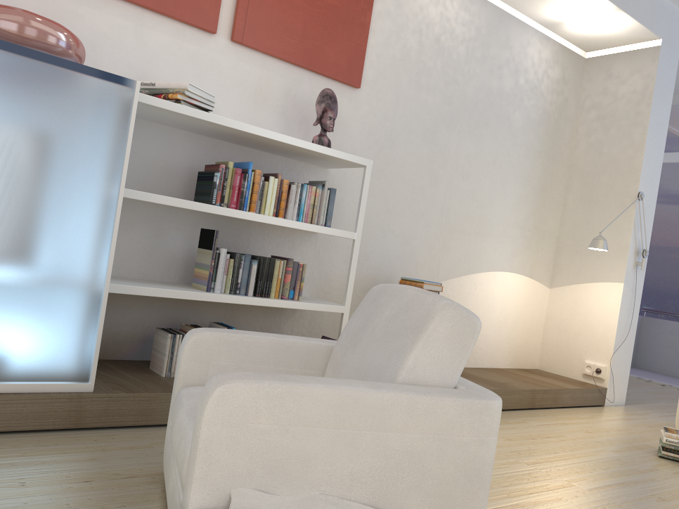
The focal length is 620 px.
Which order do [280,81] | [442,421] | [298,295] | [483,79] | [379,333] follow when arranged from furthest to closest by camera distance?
[483,79], [280,81], [298,295], [379,333], [442,421]

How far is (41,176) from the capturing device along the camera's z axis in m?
2.55

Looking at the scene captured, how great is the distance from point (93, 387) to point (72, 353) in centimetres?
19

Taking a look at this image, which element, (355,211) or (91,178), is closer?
(91,178)

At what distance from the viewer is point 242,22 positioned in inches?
147

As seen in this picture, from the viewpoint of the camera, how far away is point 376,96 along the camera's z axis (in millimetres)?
4477

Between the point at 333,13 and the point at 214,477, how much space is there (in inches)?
133

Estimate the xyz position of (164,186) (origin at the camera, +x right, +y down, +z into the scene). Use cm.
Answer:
(-100, -39, 358)

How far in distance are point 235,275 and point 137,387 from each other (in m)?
0.82

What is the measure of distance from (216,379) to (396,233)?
3223 millimetres

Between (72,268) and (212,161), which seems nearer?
(72,268)

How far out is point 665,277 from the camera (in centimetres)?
1125

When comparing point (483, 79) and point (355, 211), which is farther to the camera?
point (483, 79)

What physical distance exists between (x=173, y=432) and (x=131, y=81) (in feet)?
5.18

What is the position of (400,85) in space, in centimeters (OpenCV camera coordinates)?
(45, -124, 461)

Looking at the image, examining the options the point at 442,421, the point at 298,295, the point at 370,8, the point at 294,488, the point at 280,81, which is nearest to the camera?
the point at 294,488

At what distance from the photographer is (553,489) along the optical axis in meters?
2.93

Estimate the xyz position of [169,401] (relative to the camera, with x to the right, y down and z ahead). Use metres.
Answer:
(-0.81, 0.70, 2.95)

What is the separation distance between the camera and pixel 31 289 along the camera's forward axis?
256 cm

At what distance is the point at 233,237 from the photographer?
3.87m

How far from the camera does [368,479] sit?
1699 mm

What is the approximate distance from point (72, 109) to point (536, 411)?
3827 mm

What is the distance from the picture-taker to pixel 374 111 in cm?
448
